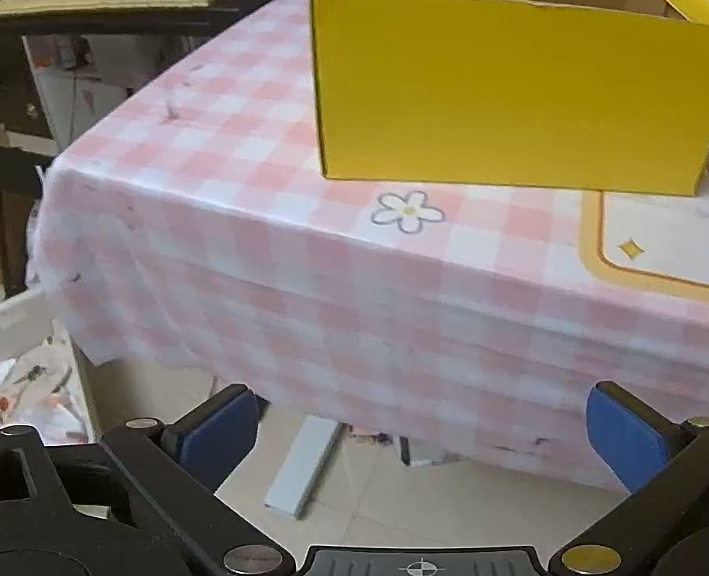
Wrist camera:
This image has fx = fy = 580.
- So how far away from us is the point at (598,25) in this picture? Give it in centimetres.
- 25.3cm
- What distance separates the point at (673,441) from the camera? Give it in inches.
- 3.7in
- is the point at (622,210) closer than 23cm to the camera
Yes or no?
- no
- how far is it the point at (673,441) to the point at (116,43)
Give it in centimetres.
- 131.7cm
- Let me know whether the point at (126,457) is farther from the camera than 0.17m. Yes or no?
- no
